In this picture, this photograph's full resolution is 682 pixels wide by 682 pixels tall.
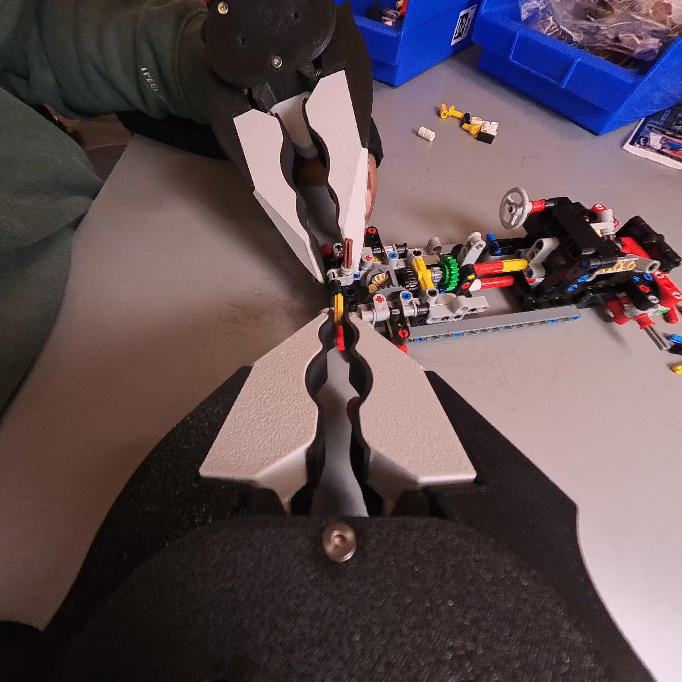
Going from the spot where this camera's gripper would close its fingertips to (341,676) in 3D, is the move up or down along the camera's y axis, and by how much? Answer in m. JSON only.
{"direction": "down", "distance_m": 0.058}

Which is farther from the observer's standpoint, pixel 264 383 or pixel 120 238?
pixel 120 238

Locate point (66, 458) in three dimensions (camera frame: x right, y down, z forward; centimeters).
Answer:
(-14.3, 6.1, 14.9)

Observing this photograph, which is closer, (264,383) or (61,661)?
(61,661)

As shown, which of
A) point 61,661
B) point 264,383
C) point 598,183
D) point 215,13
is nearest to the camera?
point 61,661

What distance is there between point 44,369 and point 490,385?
268mm

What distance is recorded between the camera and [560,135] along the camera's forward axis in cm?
30.2

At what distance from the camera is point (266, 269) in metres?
0.211

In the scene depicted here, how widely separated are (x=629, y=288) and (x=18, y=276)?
1.244ft

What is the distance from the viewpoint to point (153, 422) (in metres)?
0.159

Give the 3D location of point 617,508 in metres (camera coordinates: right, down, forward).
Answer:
(0.137, 0.083, 0.142)

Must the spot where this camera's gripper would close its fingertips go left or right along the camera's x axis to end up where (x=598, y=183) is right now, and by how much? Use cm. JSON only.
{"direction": "right", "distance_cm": 23.8}

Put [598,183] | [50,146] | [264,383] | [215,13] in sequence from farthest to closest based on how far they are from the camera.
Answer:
[598,183]
[50,146]
[215,13]
[264,383]

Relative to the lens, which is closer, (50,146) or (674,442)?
(674,442)

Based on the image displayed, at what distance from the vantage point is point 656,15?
0.285m

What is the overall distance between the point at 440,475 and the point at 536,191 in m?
0.297

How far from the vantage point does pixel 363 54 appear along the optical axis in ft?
0.484

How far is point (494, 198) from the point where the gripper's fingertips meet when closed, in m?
0.202

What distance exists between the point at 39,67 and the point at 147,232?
0.617ft

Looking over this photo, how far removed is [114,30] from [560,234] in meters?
0.366

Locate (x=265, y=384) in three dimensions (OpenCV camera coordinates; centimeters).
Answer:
(-2.3, 1.4, 8.9)

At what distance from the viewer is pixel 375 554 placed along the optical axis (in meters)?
0.048

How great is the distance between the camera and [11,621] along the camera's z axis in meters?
0.119

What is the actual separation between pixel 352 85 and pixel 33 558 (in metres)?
0.274

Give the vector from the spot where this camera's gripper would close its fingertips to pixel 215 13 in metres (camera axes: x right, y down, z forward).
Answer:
(-0.067, -0.161, 0.000)

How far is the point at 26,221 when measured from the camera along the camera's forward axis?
18.3 cm

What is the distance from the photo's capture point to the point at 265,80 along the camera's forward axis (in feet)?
0.508
